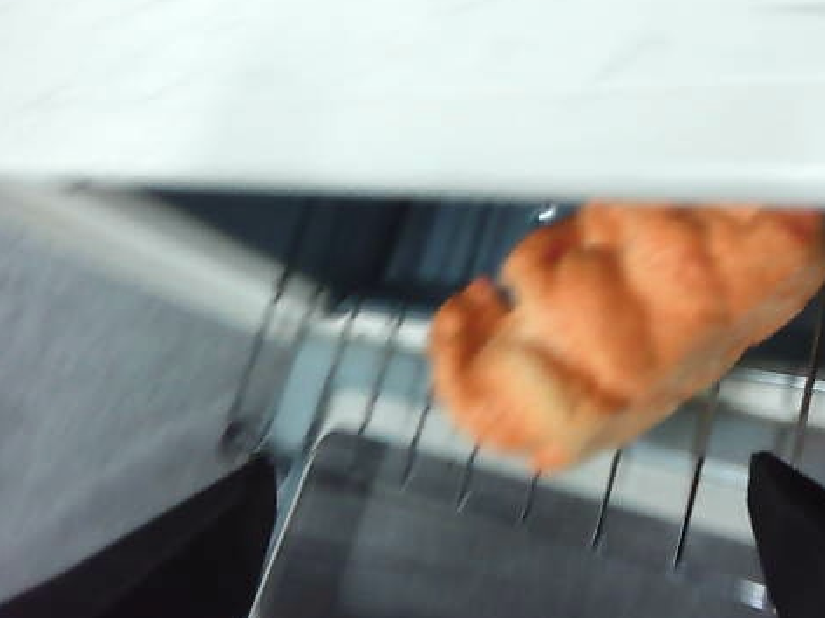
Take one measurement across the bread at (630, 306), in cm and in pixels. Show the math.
Physical size: about 5.6 cm
Edges: (566, 215), (693, 395)
Apparent size = sqrt((693 - 566)^2 + (395 - 215)^2) = 220 px
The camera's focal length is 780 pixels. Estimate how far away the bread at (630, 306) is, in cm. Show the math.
Distance from the camera = focal length * physical size / apparent size = 780 * 5.6 / 220 = 19.9 cm
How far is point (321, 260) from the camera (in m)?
0.33
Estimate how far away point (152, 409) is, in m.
0.45
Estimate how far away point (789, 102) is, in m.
0.09
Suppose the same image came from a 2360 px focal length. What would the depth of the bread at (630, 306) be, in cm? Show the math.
Distance from the camera = focal length * physical size / apparent size = 2360 * 5.6 / 220 = 60.1 cm
